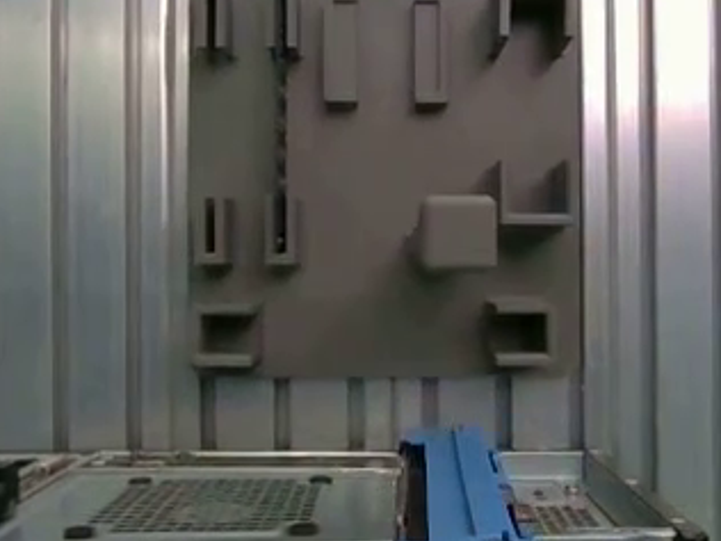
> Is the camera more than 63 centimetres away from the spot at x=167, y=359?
no
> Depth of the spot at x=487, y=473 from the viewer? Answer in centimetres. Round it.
21
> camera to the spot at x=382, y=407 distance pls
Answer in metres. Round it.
0.48
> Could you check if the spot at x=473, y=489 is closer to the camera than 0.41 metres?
yes
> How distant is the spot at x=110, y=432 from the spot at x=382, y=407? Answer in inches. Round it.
6
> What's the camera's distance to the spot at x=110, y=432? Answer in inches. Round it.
19
